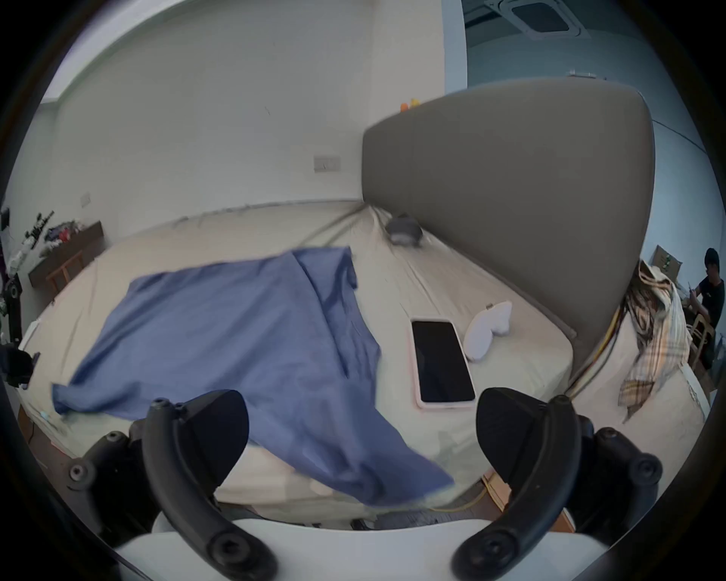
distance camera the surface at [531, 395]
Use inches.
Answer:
8.2
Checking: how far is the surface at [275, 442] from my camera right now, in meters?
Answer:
0.161
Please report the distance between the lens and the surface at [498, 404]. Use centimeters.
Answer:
6.8
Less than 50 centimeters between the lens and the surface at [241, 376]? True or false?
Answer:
True.
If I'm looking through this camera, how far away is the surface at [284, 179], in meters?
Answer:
1.253
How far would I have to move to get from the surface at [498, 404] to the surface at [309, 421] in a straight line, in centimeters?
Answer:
18.2
